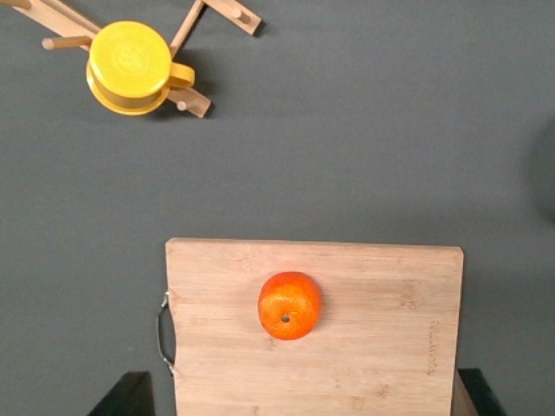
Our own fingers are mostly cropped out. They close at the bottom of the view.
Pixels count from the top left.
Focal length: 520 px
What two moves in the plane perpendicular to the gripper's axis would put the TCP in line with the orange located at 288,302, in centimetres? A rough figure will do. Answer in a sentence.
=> It's 4 centimeters to the left and 7 centimeters down in the gripper's frame.
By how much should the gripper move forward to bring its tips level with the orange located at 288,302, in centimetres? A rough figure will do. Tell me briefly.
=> That'd be 36 centimeters.
